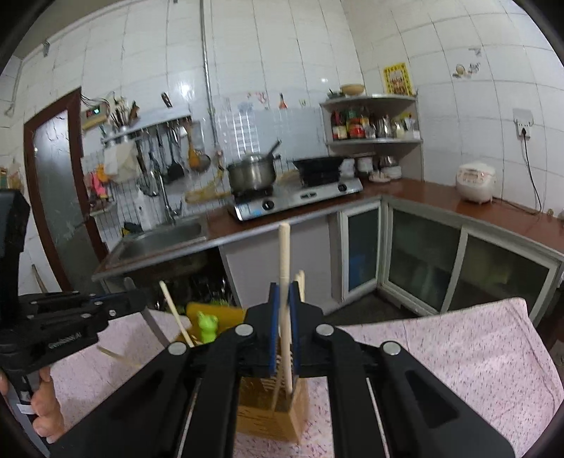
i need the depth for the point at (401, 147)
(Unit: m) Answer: Approximately 1.46 m
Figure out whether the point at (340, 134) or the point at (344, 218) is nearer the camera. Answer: The point at (344, 218)
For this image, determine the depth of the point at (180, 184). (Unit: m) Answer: Approximately 1.21 m
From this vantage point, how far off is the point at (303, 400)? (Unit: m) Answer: Approximately 0.19 m
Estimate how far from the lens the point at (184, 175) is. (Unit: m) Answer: Approximately 1.20 m
